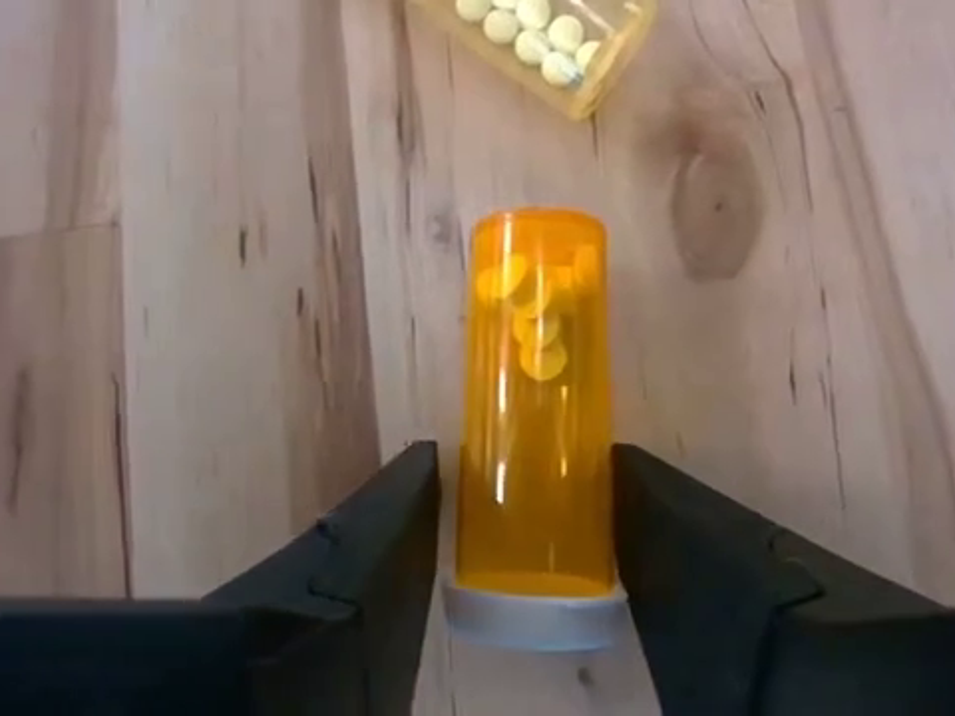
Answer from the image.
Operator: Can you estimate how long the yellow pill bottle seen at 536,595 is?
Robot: 2.6 in, roughly.
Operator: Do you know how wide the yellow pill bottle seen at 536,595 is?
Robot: Probably around 0.9 in.
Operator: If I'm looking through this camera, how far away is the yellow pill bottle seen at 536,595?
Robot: The depth is 3.7 in.
